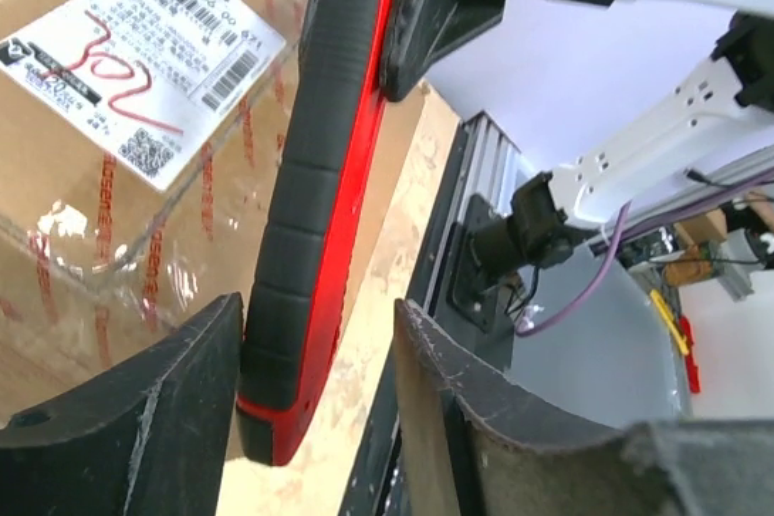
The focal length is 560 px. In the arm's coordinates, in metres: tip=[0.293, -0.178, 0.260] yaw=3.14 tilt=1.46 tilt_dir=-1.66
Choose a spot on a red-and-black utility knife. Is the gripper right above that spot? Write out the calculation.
Red-and-black utility knife: at (296, 309)
Going straight down, the gripper lands at: (316, 306)
Error right in the image: about -0.011 m
Error up in the image: about -0.006 m
Image right, in the arm's axes = (cos(yaw), sin(yaw)) = (cos(3.14), sin(3.14)) = (-1.000, 0.002)
Image up, in the arm's axes = (-sin(yaw), cos(yaw)) = (-0.002, -1.000)
Move = error right * image right + error up * image up = -0.011 * (-1.000, 0.002) + (-0.006) * (-0.002, -1.000) = (0.011, 0.006) m
New position = tip + move = (0.293, -0.178) + (0.011, 0.006) = (0.304, -0.172) m
Distance to move = sqrt(0.011^2 + 0.006^2) = 0.013 m
Lined up (within 0.02 m)? 0.013 < 0.02, so yes
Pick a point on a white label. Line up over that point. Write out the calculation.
White label: at (146, 60)
Going straight down, the gripper lands at: (316, 306)
Error right in the image: about -0.047 m
Error up in the image: about 0.120 m
Image right, in the arm's axes = (cos(yaw), sin(yaw)) = (cos(3.14), sin(3.14)) = (-1.000, 0.002)
Image up, in the arm's axes = (-sin(yaw), cos(yaw)) = (-0.002, -1.000)
Move = error right * image right + error up * image up = -0.047 * (-1.000, 0.002) + 0.120 * (-0.002, -1.000) = (0.047, -0.120) m
New position = tip + move = (0.293, -0.178) + (0.047, -0.120) = (0.340, -0.298) m
Distance to move = sqrt(0.047^2 + (-0.120)^2) = 0.129 m
Lined up to begin with (within 0.02 m)? 0.129 >= 0.02, so no
